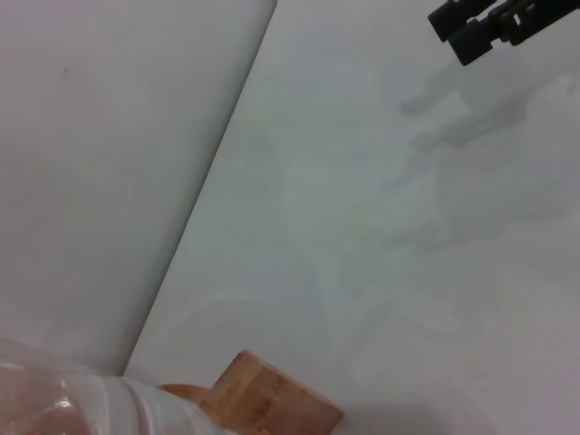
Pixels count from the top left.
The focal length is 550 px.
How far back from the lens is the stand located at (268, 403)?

Measured from the camera, the stand located at (268, 403) is 262 millimeters away.

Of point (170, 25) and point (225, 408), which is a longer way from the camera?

Of point (170, 25) and point (225, 408), the more distant from the viewpoint is point (170, 25).

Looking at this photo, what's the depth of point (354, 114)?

The range from the camera to point (354, 114) is 454 millimeters.

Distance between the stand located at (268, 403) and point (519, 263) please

Point (519, 263) lies at a distance from the stand located at (268, 403) of about 190 millimeters.

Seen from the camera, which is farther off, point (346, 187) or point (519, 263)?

Of point (346, 187) and point (519, 263), the one farther from the camera is point (346, 187).

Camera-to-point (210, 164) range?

Point (210, 164) lies at roughly 497 millimeters from the camera.

